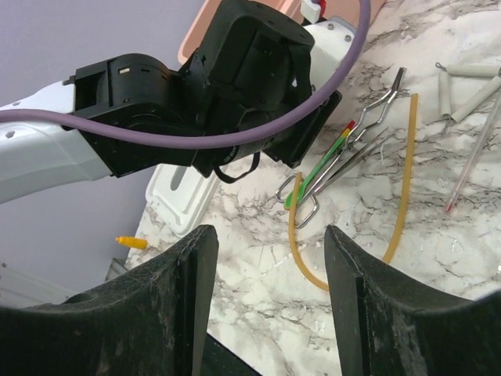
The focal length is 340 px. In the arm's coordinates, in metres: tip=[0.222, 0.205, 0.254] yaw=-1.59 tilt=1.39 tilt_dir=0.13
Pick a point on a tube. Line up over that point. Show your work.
Tube: at (492, 85)
Going straight down, the gripper lands at: (444, 296)
Offset right in the image ≈ 0.092 m
Offset up in the image ≈ 0.190 m
Image right, in the arm's axes = (cos(yaw), sin(yaw)) = (cos(-1.59), sin(-1.59)) = (-0.019, -1.000)
Image up, in the arm's axes = (-sin(yaw), cos(yaw)) = (1.000, -0.019)
Move = offset right × image right + offset up × image up = 0.092 × (-0.019, -1.000) + 0.190 × (1.000, -0.019) = (0.188, -0.096) m
Target = tip + move = (0.222, 0.205) + (0.188, -0.096) = (0.410, 0.109) m
Length of the move = √(0.188² + (-0.096)²) = 0.211 m
Lined up already (within 0.02 m)? 0.211 ≥ 0.02, so no
